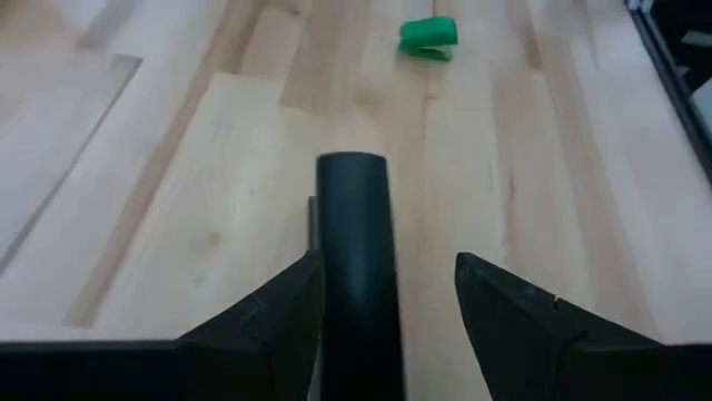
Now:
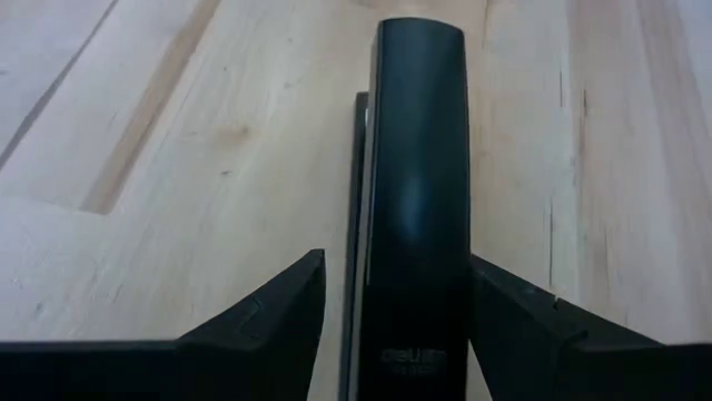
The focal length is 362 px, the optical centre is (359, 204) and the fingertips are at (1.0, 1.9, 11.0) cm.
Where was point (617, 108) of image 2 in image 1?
[539, 190]
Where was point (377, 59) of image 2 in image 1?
[318, 180]
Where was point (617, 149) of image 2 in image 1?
[541, 225]
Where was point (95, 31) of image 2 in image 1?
[79, 155]
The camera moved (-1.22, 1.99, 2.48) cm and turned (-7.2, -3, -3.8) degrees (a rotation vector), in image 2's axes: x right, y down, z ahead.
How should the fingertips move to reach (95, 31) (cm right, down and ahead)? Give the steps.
Same point in image 1: (79, 155)
Lens distortion: small
With the camera's turn undone = (79, 155) rotated by (7.2, 3, 3.8) degrees = (106, 93)
Parallax in y = 93 - 31 = 62 px
Pixels from centre = 93 - 204 = -111 px
Depth = (focal length * move down - pixels from centre * move ahead) / parallax = (362 * 1.99 - (-111) * 2.48) / 62 = (720.38 - (-275.28)) / 62 = 995.66 / 62 = 16.1 cm
Right of the camera ~ -12.0 cm
Down from the camera ~ -7.7 cm
From the fingertips = (right, down, depth) - fingertips = (-12.0, -7.7, 16.1) - (1.0, 1.9, 11.0) = (-13.0, -9.6, 5.1) cm
If I closed now, would that point be between the fingertips? no
